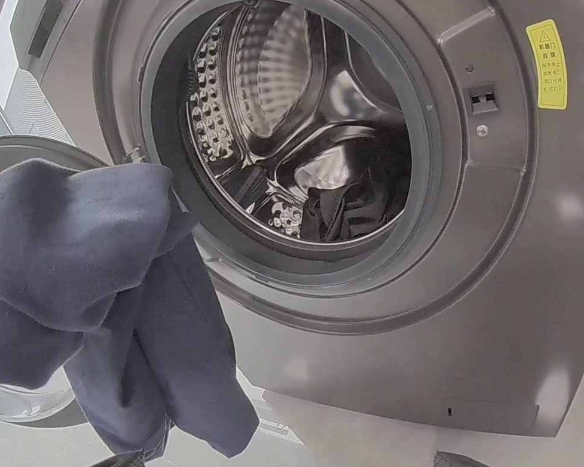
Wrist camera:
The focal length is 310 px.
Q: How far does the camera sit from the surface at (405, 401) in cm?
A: 40 cm.
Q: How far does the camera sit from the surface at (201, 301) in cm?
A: 22 cm.
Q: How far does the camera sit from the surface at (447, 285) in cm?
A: 28 cm.
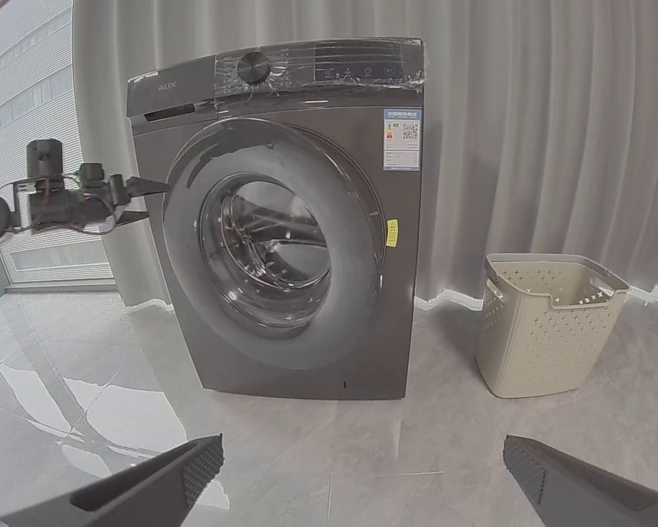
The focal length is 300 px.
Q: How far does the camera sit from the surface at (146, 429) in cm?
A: 70 cm.
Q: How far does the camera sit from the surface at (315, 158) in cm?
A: 54 cm.
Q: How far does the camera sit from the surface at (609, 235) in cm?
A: 100 cm.
